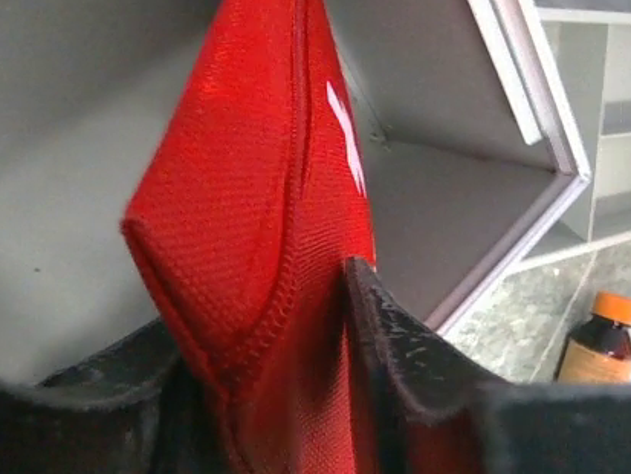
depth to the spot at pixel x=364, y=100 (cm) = 28.3
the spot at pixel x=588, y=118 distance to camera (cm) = 35.3
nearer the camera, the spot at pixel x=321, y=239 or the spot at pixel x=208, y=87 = spot at pixel x=208, y=87
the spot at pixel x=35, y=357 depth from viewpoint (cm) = 24.5
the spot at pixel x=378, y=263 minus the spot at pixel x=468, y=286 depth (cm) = 3.5
